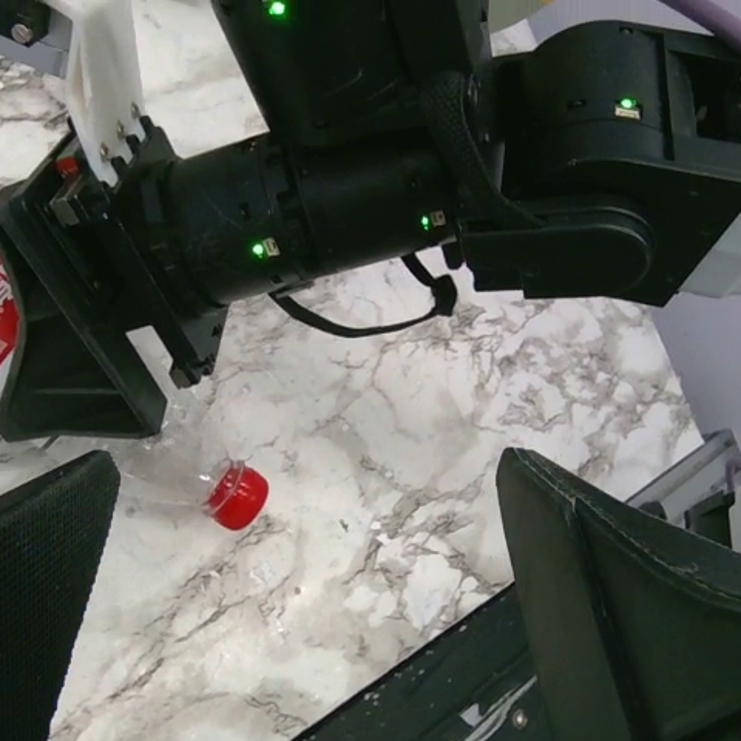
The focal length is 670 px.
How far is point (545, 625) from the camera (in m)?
0.120
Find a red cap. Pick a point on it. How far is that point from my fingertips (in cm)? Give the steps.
Where the fingertips would meet: pixel (304, 462), depth ≈ 14.9 cm
Red cap: pixel (238, 494), depth ≈ 33.4 cm
Forward = object depth - fingertip depth = 33.4 - 14.9 = 18.5 cm
Right of the fingertips ≈ -4.2 cm
Down from the fingertips ≈ 3.9 cm
Straight-line distance = √(forward² + right² + down²) = √(18.5² + (-4.2)² + 3.9²) = 19.4 cm
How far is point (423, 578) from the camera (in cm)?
45.4
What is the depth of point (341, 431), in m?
0.448
